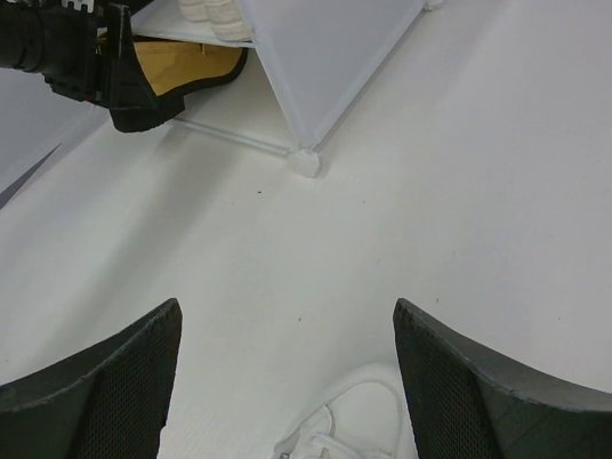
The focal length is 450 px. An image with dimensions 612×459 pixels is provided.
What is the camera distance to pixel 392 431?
28.0 cm

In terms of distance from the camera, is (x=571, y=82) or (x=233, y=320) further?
(x=571, y=82)

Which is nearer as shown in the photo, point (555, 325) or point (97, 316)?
point (555, 325)

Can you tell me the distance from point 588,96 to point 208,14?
0.371 meters

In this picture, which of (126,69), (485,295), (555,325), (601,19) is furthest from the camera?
(601,19)

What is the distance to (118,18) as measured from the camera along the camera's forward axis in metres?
0.441

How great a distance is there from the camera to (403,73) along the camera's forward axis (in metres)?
0.549

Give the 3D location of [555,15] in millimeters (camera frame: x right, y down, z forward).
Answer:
(285, -244, 525)

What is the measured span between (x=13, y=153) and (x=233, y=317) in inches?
18.02

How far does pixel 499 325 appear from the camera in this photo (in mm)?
345

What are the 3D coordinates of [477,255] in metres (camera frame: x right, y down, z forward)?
(0.147, 0.022, 0.385)

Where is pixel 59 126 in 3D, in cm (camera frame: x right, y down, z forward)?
(-37.2, -15.6, 66.4)

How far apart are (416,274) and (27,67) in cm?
39.5

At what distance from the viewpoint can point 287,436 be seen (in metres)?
0.336

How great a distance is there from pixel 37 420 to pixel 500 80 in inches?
20.97

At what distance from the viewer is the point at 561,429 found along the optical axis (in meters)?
0.057

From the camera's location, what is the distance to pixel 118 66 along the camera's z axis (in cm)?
45.0

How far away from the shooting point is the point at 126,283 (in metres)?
0.492

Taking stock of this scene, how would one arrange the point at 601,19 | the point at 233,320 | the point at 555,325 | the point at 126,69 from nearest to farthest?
1. the point at 555,325
2. the point at 233,320
3. the point at 126,69
4. the point at 601,19

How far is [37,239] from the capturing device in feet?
1.942

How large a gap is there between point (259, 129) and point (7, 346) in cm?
39.1

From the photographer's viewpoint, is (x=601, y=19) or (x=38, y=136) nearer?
(x=601, y=19)

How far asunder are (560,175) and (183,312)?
1.239 feet
